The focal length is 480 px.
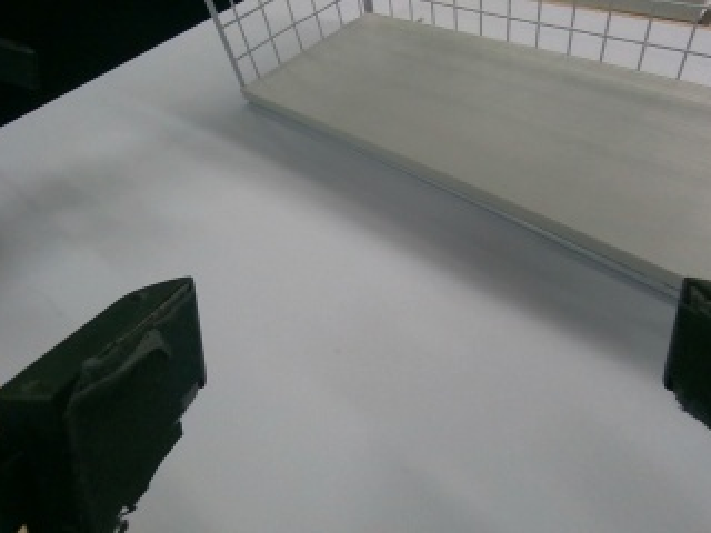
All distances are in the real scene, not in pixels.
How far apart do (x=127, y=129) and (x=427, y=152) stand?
0.901 feet

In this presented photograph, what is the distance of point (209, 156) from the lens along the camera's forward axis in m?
0.373

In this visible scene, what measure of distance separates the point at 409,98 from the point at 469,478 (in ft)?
0.829

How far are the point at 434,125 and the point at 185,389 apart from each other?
10.61 inches

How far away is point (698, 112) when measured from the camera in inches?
10.58

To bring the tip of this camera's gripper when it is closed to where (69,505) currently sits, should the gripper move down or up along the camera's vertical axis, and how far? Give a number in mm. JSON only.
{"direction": "down", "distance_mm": 23}

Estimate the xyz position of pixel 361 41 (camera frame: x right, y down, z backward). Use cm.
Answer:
(0.5, -19.3, -41.3)

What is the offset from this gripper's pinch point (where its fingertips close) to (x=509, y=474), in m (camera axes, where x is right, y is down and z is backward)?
(0.044, 0.075, -0.074)

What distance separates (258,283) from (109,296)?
0.094 meters

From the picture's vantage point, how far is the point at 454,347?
0.226 m

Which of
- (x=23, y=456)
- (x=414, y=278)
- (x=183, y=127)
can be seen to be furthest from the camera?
(x=183, y=127)

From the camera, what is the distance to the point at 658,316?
0.212 metres

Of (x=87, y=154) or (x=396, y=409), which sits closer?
(x=396, y=409)

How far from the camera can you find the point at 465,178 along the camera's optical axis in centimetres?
27.5

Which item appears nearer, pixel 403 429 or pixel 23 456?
pixel 23 456

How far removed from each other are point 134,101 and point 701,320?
49.3cm

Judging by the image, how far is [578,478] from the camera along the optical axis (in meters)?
0.179

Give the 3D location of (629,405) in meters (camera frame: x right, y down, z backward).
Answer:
(0.113, 0.057, -0.191)

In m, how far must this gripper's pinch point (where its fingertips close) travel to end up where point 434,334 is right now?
0.126

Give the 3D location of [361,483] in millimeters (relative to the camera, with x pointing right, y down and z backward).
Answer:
(3, 88, -197)

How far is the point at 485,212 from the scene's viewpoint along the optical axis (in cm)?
27.6

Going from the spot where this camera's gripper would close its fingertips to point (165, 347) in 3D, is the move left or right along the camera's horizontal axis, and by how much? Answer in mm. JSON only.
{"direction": "left", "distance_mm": 46}

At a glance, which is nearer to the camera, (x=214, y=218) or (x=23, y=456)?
(x=23, y=456)

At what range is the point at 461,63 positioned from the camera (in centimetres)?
35.6

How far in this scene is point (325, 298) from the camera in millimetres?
261

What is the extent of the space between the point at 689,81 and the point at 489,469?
0.295m

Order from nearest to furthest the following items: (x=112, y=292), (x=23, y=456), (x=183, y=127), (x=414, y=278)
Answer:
(x=23, y=456), (x=414, y=278), (x=112, y=292), (x=183, y=127)
